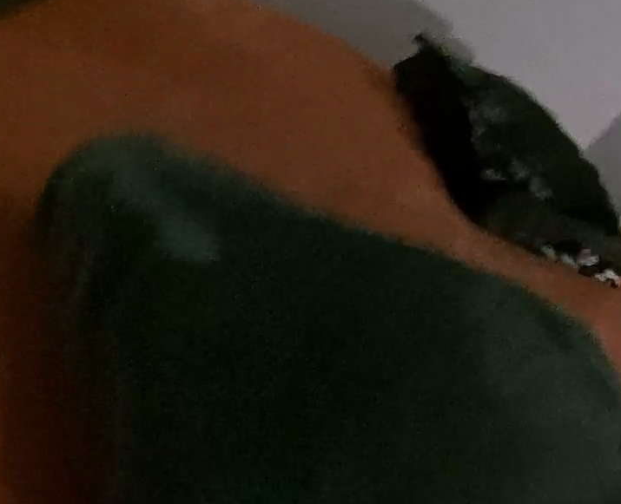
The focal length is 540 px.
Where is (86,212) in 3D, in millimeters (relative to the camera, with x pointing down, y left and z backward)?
(-20, 95, -218)

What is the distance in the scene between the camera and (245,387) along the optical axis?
0.569ft

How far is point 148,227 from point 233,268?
1.52 inches

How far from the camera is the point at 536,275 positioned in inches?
22.65

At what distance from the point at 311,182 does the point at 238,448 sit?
0.289m

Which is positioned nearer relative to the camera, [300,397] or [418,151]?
[300,397]

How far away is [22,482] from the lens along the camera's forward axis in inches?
6.89

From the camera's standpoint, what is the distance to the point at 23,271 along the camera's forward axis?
23.7 cm

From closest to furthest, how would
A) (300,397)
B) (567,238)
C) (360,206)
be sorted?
1. (300,397)
2. (360,206)
3. (567,238)

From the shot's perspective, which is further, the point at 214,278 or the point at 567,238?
the point at 567,238

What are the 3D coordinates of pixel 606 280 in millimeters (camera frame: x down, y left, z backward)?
(16, -445, -717)

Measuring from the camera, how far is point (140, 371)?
179 mm

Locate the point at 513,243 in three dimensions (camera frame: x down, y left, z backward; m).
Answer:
(-0.020, -0.237, -0.596)

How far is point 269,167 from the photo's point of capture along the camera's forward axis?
0.404 m

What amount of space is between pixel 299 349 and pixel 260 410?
2.8cm

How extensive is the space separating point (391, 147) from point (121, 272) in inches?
16.24

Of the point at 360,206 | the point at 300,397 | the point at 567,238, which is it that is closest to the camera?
the point at 300,397

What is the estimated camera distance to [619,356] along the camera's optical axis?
584 mm

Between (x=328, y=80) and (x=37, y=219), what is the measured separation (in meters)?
0.421

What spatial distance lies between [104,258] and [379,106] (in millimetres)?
487

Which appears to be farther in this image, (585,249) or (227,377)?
(585,249)

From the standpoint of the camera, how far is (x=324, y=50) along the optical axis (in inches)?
26.49

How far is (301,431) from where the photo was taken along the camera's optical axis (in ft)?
0.538
